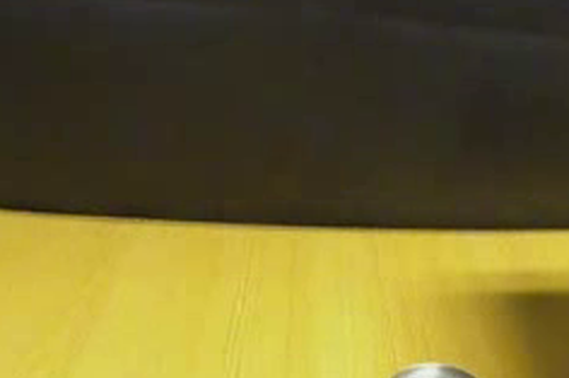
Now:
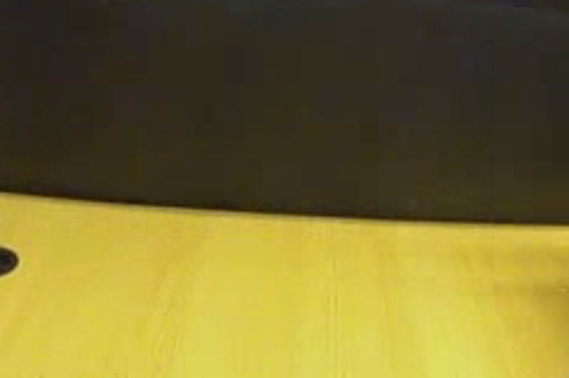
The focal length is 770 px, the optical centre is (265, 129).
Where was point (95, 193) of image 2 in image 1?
[32, 205]
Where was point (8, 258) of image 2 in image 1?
out of view
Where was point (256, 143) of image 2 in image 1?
[169, 155]
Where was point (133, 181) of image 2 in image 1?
[62, 193]
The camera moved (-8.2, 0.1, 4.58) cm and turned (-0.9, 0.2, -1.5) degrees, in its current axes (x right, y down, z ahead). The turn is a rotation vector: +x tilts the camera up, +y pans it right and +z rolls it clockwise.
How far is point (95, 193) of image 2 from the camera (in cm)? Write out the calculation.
In image 1: (32, 205)
Lens distortion: too large to triangulate
Depth ≈ 68.1 cm
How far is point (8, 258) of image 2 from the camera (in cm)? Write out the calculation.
In image 1: out of view, so can't triangulate
Depth ≈ 60.3 cm
